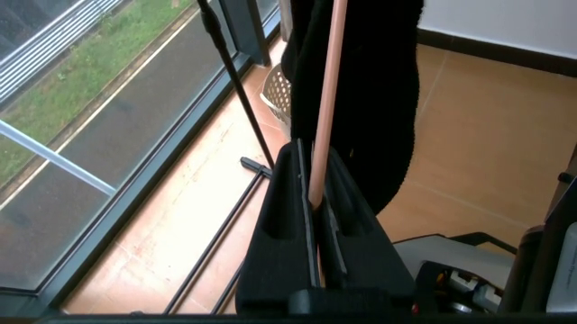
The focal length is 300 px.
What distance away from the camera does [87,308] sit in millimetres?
1167

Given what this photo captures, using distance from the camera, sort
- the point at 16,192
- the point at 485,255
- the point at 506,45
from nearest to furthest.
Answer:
the point at 485,255 → the point at 16,192 → the point at 506,45

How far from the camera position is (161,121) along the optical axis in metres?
1.422

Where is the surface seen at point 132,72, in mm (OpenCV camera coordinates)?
(-610, -360, 1181)

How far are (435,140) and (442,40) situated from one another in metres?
0.584

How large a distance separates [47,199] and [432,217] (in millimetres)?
1450

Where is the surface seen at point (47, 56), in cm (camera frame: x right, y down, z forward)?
(-73.2, -32.6, 90.4)

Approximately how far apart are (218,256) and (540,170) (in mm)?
1333

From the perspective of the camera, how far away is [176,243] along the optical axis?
1.238 metres

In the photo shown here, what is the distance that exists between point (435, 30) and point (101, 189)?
1755 mm

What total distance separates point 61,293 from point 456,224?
5.177ft

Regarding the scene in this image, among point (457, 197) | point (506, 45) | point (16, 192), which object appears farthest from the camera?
point (506, 45)

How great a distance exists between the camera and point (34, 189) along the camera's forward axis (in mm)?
1024

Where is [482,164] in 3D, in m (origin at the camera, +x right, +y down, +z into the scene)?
(0.821, 0.011, 1.207)

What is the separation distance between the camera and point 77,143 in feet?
3.588

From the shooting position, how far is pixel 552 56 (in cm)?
129.8

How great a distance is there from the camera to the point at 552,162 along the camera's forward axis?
116.9cm

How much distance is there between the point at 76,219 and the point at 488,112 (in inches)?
72.81

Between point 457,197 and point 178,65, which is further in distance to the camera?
point 178,65

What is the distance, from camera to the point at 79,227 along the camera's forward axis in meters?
1.249

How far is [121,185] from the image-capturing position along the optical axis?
1349 mm

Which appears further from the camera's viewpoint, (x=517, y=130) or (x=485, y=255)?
(x=517, y=130)

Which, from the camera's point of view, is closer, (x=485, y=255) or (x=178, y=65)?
(x=485, y=255)
